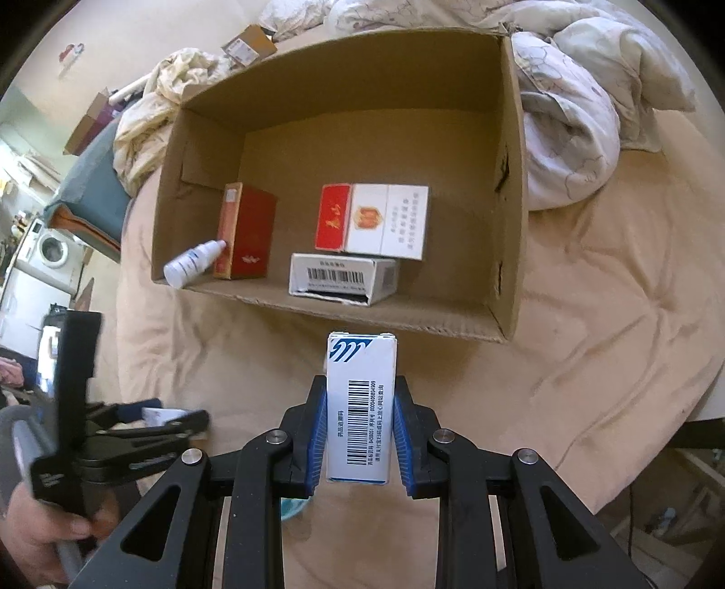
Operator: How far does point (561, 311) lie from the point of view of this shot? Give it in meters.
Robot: Approximately 0.161 meters.
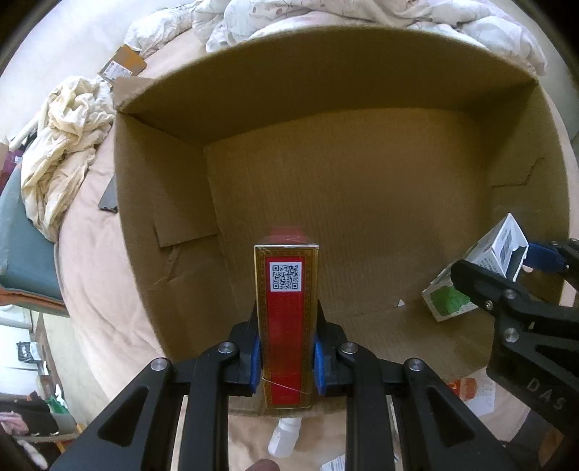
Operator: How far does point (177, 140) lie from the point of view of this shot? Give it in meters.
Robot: Approximately 0.139 meters.
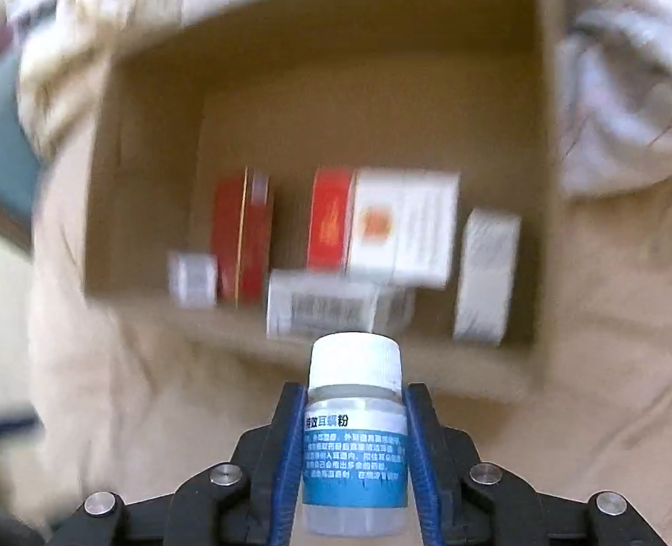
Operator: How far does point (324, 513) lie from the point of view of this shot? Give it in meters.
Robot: Approximately 0.091 meters.
